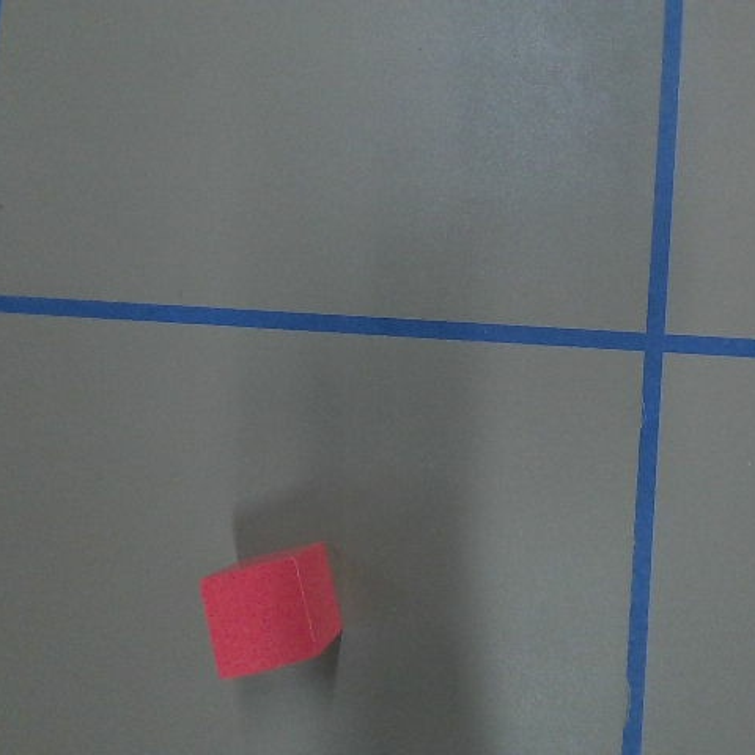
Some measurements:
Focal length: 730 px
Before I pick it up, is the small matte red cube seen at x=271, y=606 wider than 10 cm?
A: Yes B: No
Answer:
B
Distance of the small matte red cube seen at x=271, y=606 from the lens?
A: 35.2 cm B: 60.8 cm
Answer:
A
